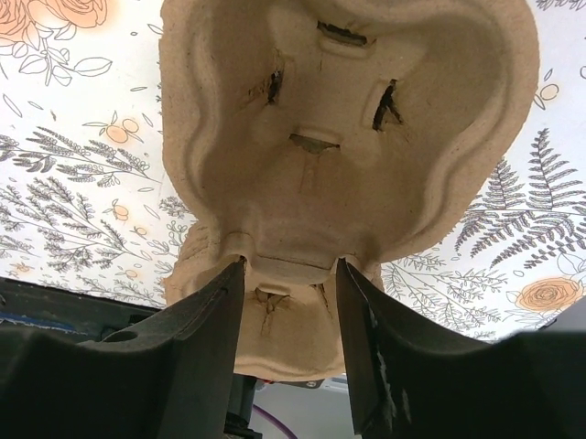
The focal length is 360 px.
The real-world distance between the surface at (401,103) and the surface at (276,104) is approximately 2.0 inches.
The z-distance from the camera to the surface at (365,415) is 3.6 inches.
In camera coordinates, the surface at (548,125) has a depth of 6.7 inches.
Depth-wise, the surface at (358,120) exceeds the surface at (427,23) by 2.0 inches.
The camera is separated from the surface at (401,103) by 5.4 inches.
The surface at (358,120) lies at a distance from the surface at (548,125) of about 3.8 inches.
